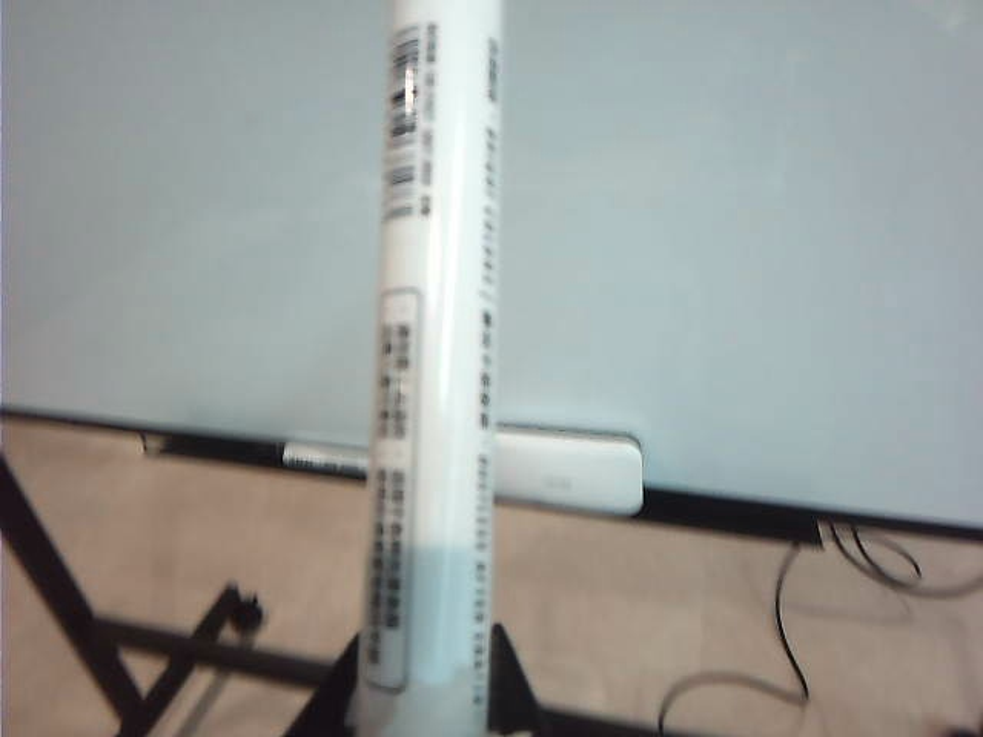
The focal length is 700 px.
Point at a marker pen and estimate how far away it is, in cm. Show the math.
Location: (438, 307)
Opposite edges: (377, 366), (493, 370)
Size in pixels = sqrt((493 - 377)^2 + (370 - 366)^2) = 116 px
True size ≈ 1.3 cm
Depth = focal length * true size / size in pixels = 700 * 1.3 / 116 = 7.8 cm
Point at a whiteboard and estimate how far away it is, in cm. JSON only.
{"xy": [736, 229], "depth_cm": 43.0}
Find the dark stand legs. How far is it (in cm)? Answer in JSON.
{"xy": [92, 644], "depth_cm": 98.7}
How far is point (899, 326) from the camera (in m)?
0.432
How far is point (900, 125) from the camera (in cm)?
37.5
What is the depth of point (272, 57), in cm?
46.0
